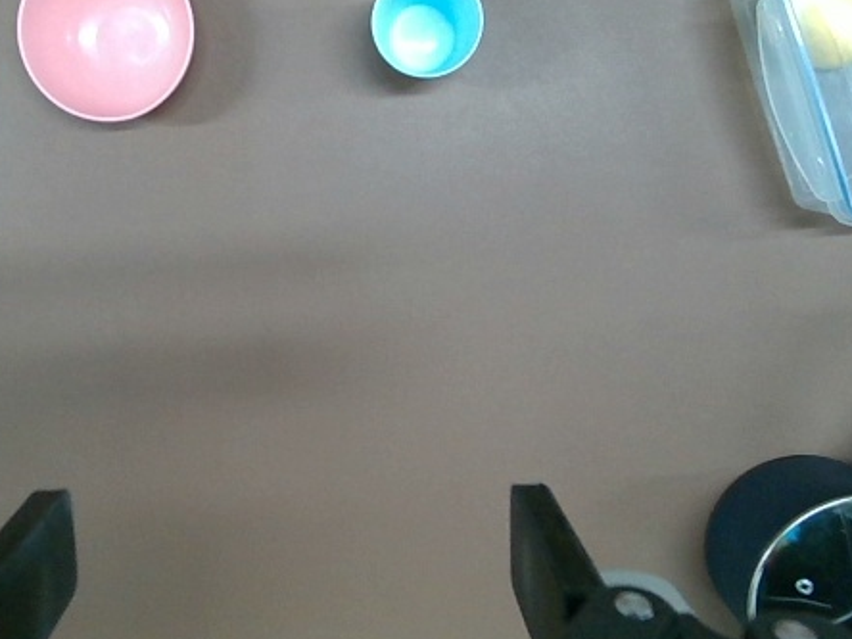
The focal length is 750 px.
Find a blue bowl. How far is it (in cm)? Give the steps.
Position in the image: (426, 22)
Endpoints: (371, 22), (482, 22)
Apparent size = 482 − 371 = 111 px
Real size ≈ 8.4 cm
Depth = focal length × real size ÷ apparent size = 750 × 8.4 ÷ 111 = 56.8 cm
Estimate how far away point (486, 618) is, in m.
0.642
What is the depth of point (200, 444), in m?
0.639
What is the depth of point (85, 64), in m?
0.597
